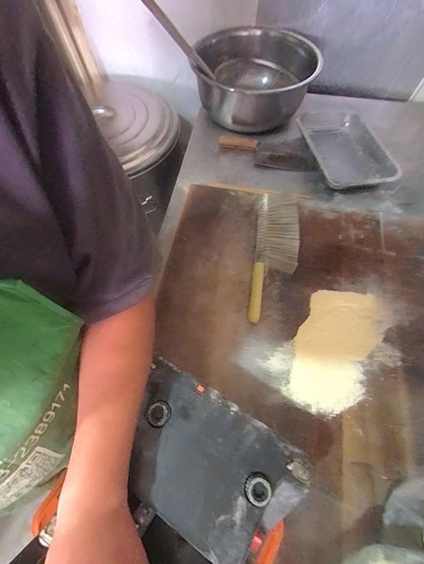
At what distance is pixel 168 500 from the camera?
25.5 centimetres

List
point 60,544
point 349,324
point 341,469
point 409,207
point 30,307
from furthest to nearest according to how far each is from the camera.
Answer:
point 409,207 → point 349,324 → point 341,469 → point 60,544 → point 30,307

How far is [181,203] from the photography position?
0.654 m

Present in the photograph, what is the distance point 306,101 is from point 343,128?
169 mm

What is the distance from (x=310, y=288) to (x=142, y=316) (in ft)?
1.150

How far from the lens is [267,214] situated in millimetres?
536

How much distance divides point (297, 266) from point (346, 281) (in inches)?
4.04

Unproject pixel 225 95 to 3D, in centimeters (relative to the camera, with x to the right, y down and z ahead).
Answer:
(3.8, -53.9, 69.8)

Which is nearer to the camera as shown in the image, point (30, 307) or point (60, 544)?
point (30, 307)

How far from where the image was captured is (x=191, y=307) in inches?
18.50

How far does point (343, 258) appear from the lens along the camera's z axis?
0.515 m

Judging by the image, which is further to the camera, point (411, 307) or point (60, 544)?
point (411, 307)

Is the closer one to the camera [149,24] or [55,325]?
[55,325]

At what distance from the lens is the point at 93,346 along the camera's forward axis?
0.826 feet

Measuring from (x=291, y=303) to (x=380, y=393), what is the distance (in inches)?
8.04

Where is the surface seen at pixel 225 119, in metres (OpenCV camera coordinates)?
(0.042, -0.498, 0.740)

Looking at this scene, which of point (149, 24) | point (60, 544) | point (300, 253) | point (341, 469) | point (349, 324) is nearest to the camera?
point (60, 544)

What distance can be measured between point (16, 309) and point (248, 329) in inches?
14.29

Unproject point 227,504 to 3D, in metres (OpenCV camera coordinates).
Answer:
(0.016, 0.237, 0.256)

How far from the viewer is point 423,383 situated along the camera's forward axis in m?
0.411

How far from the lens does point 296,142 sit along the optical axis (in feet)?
2.330

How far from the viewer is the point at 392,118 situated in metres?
0.760

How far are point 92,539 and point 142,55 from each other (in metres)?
1.300
